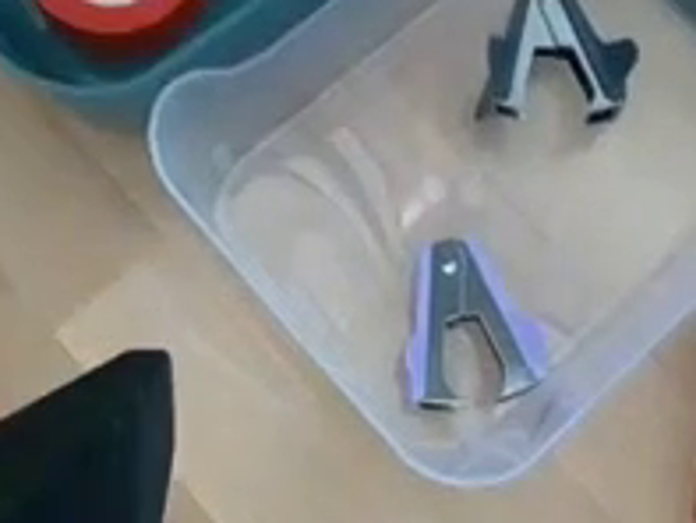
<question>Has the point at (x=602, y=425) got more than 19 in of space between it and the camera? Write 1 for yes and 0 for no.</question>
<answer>0</answer>
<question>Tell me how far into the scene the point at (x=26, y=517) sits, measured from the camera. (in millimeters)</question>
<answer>around 76 mm</answer>
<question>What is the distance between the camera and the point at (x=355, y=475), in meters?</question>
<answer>around 0.369 m</answer>
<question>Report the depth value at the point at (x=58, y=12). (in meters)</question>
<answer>around 0.369 m</answer>
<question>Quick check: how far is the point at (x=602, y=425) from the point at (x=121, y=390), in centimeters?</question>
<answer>around 30.0 cm</answer>
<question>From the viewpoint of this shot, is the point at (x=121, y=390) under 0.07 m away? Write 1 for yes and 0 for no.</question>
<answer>0</answer>
